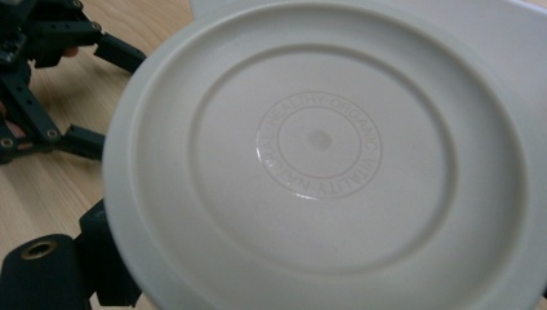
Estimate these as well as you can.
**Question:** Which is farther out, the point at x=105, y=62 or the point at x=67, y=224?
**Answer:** point at x=105, y=62

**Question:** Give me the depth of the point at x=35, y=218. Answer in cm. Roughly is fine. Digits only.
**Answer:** 19

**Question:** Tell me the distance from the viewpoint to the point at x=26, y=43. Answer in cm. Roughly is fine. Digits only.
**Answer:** 19

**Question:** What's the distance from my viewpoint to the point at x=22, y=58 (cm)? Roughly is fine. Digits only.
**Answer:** 18

